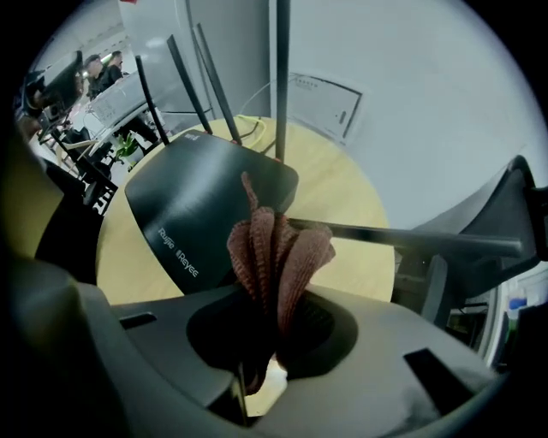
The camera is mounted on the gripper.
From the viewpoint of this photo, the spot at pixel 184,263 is 4 in away.
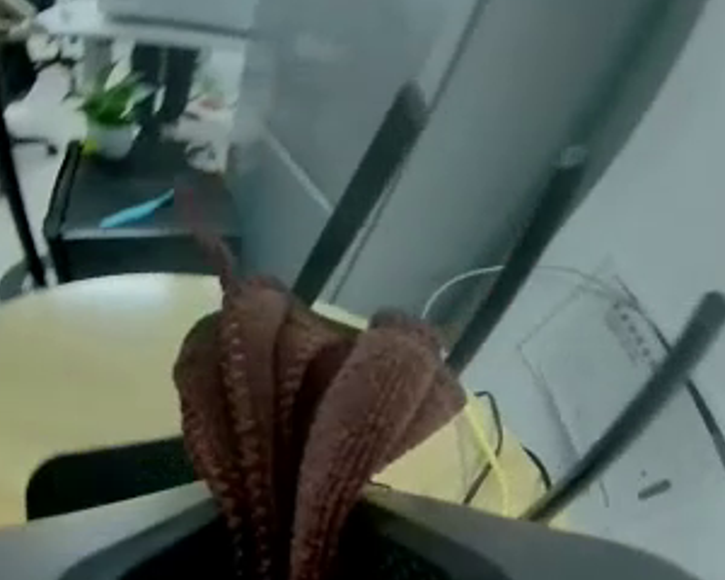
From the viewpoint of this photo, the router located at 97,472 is 5 in away.
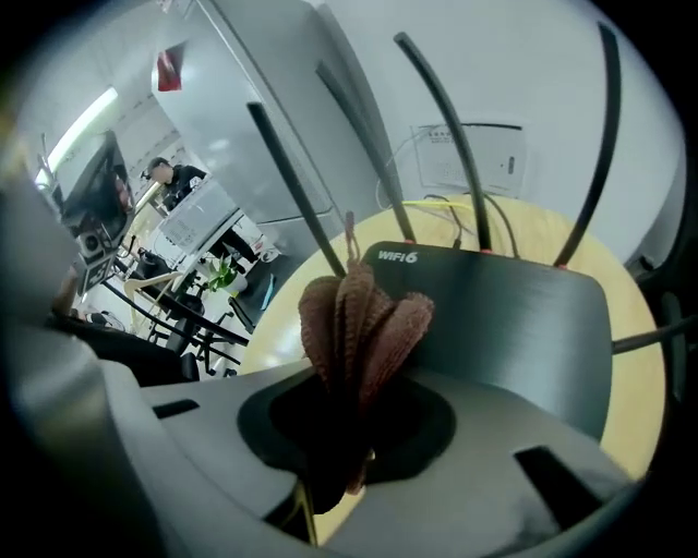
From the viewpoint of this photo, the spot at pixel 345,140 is 19 in away.
